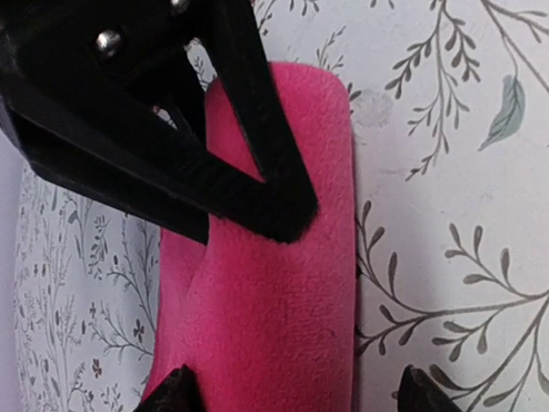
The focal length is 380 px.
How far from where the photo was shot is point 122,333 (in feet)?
0.76

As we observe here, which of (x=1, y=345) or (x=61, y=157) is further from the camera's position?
(x=1, y=345)

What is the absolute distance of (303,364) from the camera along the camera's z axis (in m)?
0.09

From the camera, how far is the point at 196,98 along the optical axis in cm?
12.7

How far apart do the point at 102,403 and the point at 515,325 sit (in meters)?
0.28

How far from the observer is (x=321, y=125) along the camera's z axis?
0.11 metres

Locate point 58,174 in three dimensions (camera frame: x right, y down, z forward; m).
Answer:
(-0.065, -0.009, 0.101)

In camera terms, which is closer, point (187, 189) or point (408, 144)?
point (187, 189)

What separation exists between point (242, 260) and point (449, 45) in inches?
4.16

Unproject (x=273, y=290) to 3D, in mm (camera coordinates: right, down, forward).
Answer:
(0, 21, 93)

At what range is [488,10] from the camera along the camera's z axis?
0.11m

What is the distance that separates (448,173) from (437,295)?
40 mm

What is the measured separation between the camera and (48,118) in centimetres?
6.9

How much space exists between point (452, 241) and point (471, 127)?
0.126ft

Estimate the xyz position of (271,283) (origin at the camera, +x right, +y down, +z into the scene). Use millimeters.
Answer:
(-1, 19, 93)

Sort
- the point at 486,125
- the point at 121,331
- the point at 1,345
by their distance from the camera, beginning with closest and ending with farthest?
1. the point at 486,125
2. the point at 121,331
3. the point at 1,345

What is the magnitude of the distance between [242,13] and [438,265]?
0.312ft

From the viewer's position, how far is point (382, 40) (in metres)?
0.14

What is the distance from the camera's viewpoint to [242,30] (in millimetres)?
89

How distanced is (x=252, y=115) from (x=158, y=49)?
1.14 inches

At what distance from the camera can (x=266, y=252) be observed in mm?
95

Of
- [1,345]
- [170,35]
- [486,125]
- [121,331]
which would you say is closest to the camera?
[170,35]

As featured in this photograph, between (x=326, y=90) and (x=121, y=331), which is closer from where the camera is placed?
(x=326, y=90)
